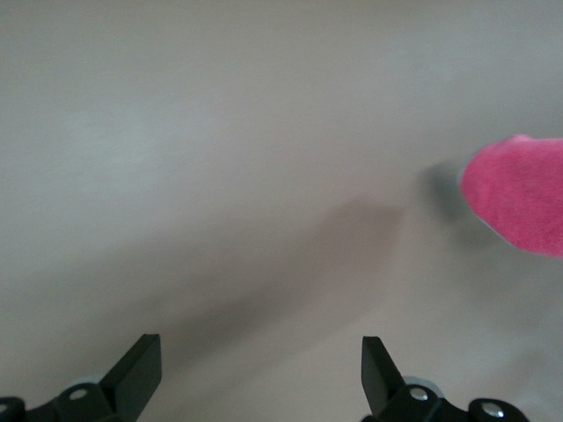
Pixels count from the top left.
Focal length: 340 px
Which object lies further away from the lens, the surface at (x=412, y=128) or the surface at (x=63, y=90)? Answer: the surface at (x=412, y=128)
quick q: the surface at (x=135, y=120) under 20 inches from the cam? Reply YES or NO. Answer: YES
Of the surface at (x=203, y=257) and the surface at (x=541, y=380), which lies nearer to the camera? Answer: the surface at (x=203, y=257)
